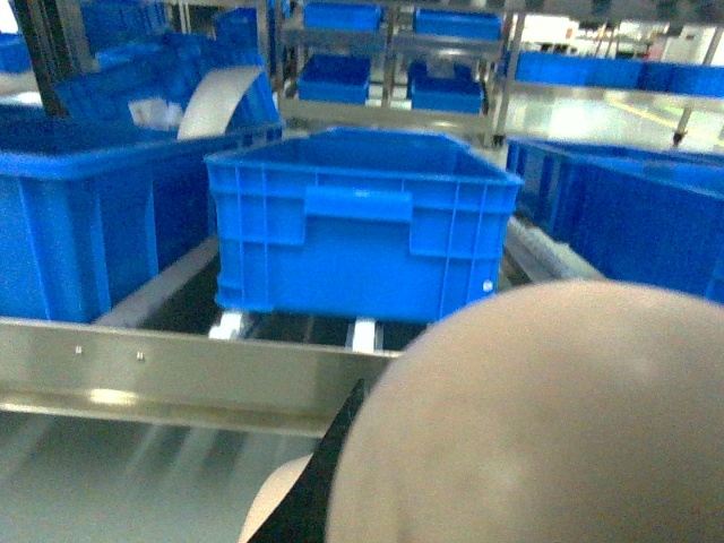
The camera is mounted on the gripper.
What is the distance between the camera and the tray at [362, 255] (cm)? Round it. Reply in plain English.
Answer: 48 cm, roughly.
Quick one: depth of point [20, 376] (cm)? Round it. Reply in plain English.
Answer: About 43 cm.
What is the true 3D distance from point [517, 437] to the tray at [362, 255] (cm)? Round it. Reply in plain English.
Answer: It comes to 43 cm.
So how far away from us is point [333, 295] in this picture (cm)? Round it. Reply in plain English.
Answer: Looks like 50 cm.
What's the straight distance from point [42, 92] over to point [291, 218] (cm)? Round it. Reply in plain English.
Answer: Estimated: 80 cm.
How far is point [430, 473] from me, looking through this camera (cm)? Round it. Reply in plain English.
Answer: It's 6 cm away.
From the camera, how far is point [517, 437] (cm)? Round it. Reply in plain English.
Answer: Somewhere near 6 cm.
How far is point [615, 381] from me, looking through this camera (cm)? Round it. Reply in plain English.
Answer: Depth: 6 cm.
